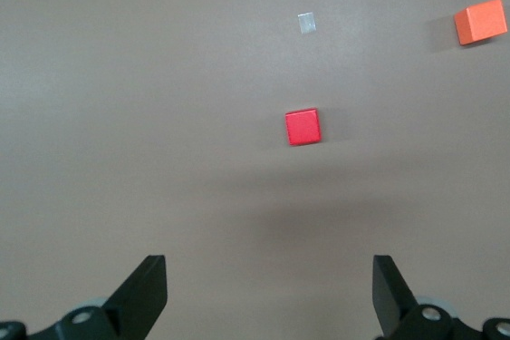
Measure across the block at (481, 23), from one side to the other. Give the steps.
Physical size ≈ 5.0 cm
Edges: (476, 5), (485, 38)
Size in pixels = sqrt((485 - 476)^2 + (38 - 5)^2) = 34 px
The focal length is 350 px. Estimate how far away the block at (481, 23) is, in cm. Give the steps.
Distance = focal length * physical size / size in pixels = 350 * 5.0 / 34 = 51.5 cm
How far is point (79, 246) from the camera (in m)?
0.626
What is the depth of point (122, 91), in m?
0.588
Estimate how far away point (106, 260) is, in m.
0.626
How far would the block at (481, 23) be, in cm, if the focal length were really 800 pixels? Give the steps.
Distance = focal length * physical size / size in pixels = 800 * 5.0 / 34 = 117.6 cm
